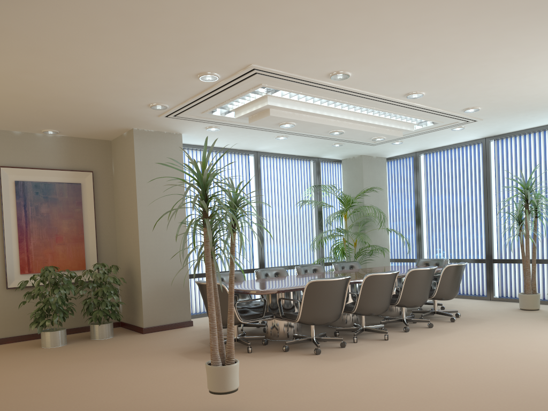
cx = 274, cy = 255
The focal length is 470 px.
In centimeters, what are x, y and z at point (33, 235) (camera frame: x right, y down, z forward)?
(-352, -30, 692)

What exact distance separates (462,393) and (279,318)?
240cm

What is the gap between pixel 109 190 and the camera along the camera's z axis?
25.1ft

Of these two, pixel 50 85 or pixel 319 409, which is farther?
pixel 50 85

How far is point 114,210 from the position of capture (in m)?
7.69

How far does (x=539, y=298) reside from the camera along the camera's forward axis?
7560 millimetres

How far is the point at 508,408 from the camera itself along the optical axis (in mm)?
3449

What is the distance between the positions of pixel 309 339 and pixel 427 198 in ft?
18.5

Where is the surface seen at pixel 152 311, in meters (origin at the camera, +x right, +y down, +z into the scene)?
(-1.83, 0.84, 7.10)

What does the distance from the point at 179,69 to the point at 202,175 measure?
6.33 ft

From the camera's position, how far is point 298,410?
11.7 feet

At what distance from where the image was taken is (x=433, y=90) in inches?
226

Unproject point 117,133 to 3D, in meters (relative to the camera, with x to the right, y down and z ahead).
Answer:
(-2.39, -1.87, 7.21)

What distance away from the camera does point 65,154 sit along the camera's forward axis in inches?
285

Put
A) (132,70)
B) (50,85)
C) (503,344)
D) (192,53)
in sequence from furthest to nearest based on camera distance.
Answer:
1. (503,344)
2. (50,85)
3. (132,70)
4. (192,53)

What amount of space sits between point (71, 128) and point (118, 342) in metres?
3.14

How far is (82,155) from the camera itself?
7388 mm

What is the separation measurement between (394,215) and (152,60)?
739 centimetres

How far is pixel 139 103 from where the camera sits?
5.73 meters

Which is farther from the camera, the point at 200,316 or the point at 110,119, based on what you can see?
the point at 200,316

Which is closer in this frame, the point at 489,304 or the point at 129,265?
the point at 129,265

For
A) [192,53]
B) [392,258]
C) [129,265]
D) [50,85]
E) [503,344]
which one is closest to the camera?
[192,53]

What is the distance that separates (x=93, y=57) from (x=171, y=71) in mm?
755
